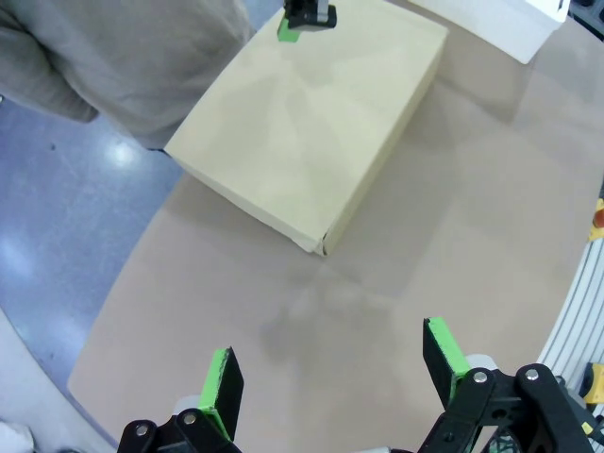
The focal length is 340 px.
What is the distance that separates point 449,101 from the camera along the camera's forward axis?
48.0cm

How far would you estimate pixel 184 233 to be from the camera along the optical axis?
19.06 inches

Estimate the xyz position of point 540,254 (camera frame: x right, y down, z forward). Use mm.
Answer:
(351, 33, 425)

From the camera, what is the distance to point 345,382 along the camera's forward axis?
1.391 ft

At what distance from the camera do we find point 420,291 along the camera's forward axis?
43.6cm

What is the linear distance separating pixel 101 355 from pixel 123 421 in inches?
4.48

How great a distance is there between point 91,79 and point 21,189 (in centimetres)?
196.5

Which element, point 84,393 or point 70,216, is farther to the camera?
point 70,216

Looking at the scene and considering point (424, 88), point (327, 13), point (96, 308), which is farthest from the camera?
point (96, 308)

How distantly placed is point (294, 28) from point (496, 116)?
0.368m

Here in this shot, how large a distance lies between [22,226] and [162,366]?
1.961m

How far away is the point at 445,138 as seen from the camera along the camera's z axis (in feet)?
1.544

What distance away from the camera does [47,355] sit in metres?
1.450

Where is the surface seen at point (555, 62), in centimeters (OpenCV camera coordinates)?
(48.5, -32.7, 47.4)

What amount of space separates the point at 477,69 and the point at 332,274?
421 mm

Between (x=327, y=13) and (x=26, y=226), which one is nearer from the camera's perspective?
(x=327, y=13)

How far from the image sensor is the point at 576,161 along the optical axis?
441 mm

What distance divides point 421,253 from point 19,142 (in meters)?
2.601

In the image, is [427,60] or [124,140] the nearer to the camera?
[427,60]

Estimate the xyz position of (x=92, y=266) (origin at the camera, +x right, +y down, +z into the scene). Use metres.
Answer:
(-1.067, 0.172, 1.498)

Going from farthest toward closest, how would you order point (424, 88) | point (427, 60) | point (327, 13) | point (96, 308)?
point (96, 308) → point (424, 88) → point (427, 60) → point (327, 13)

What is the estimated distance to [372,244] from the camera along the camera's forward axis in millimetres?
454

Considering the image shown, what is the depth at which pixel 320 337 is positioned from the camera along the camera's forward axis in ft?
1.439
